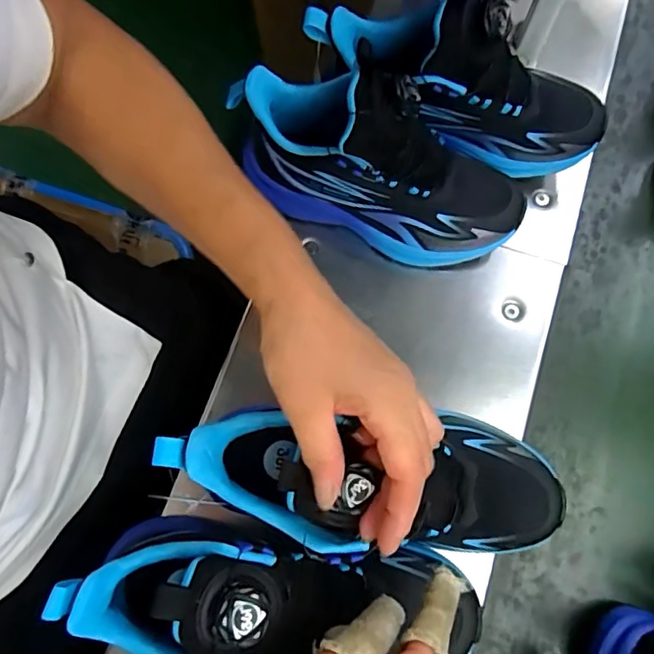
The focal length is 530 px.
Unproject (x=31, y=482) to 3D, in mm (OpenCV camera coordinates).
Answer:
(-195, 102, 352)

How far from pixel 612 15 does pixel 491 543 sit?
508mm

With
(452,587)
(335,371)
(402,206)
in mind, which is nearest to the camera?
(335,371)

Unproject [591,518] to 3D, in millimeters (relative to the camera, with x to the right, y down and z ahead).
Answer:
(206, 149, 415)

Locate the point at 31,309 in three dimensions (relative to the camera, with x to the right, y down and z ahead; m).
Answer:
(-0.207, -0.013, 0.374)

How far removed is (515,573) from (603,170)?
360 mm

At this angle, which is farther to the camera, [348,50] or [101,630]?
[348,50]

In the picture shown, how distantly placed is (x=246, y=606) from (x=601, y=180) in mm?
458

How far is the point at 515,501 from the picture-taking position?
336 mm

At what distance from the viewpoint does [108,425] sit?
41.1 centimetres

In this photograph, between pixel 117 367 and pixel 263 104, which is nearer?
pixel 263 104

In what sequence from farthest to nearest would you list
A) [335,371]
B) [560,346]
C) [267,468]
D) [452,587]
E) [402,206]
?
[560,346] → [402,206] → [267,468] → [452,587] → [335,371]

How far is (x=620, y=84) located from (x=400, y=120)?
310mm

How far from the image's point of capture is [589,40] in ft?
1.71

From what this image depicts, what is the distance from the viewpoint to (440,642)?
251 millimetres

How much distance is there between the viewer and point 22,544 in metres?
0.36

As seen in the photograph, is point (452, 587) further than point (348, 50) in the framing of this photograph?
No

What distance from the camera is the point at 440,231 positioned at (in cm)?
40.7

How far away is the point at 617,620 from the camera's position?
368mm

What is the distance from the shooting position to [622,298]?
0.46 meters

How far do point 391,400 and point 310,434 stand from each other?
0.04 m

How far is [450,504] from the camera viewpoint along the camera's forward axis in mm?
317

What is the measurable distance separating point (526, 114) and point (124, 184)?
11.61 inches
